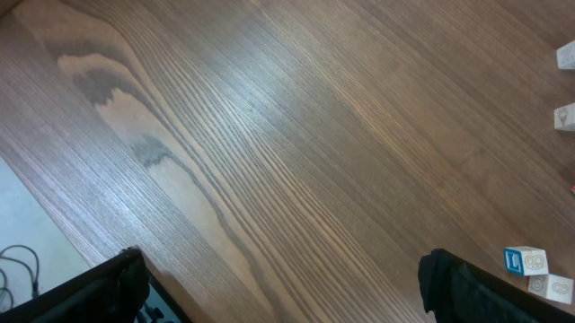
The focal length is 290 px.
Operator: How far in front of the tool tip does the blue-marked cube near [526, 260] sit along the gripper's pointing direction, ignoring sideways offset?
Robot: 198 mm.
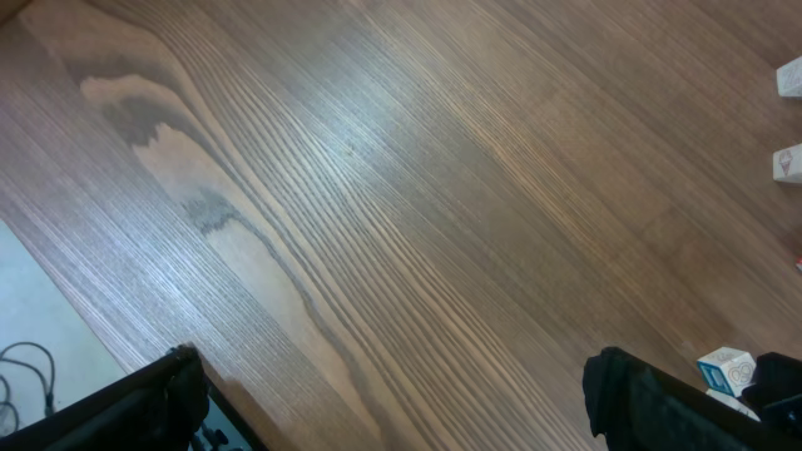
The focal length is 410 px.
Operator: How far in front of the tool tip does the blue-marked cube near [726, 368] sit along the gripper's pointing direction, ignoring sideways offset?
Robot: 195 mm.
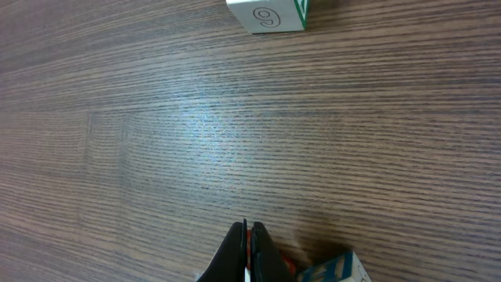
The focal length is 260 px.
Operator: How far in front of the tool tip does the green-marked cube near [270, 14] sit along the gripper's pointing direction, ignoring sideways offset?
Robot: 57 mm.
